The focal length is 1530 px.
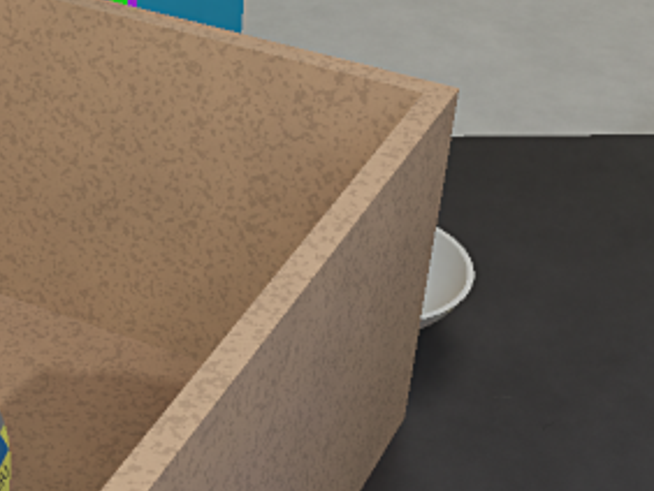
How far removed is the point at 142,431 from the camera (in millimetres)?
680

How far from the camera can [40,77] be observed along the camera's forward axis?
0.681 meters

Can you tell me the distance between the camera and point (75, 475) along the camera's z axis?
65.1cm

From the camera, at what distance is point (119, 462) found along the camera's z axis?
26.05 inches

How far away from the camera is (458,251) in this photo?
2.578ft

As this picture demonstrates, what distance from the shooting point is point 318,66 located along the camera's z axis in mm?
626
